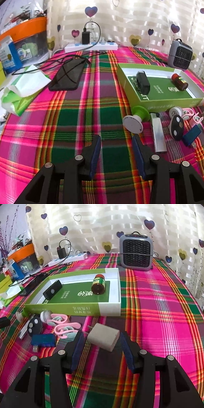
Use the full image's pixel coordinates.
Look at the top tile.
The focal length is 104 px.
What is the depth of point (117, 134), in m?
0.157
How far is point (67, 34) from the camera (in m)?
0.408
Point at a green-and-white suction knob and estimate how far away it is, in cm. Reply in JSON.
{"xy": [136, 119], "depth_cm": 14.0}
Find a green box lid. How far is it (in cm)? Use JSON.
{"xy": [160, 104], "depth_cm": 17.8}
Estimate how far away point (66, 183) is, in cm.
4.7
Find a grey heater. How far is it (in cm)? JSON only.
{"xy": [180, 55], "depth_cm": 32.4}
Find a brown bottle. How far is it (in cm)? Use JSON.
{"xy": [180, 81], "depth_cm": 25.1}
